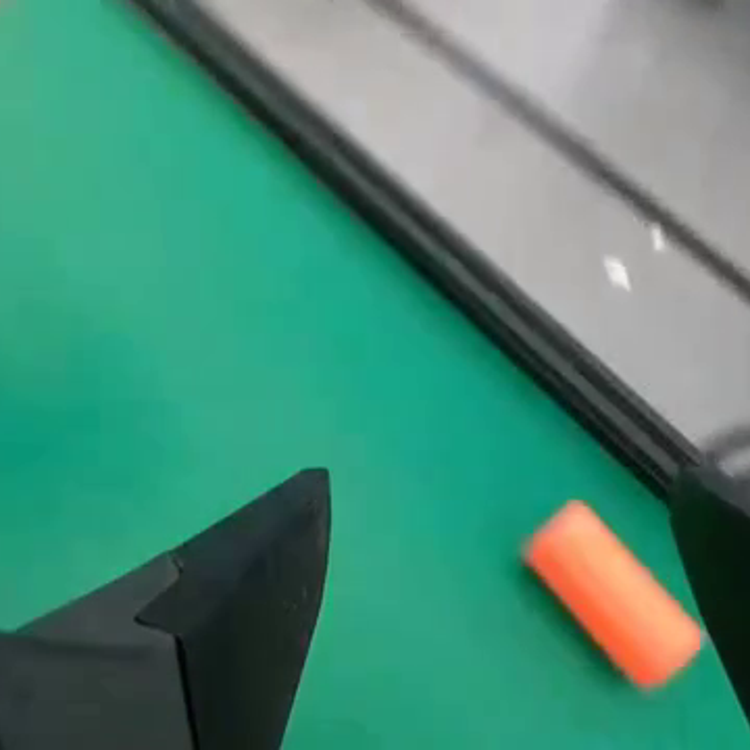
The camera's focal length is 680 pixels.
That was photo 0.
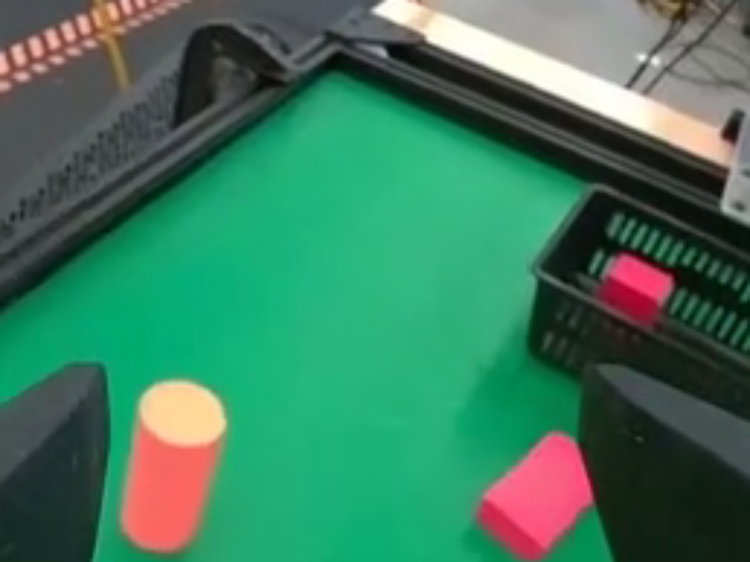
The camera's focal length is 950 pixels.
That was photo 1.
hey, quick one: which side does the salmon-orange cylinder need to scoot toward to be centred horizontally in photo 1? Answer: right
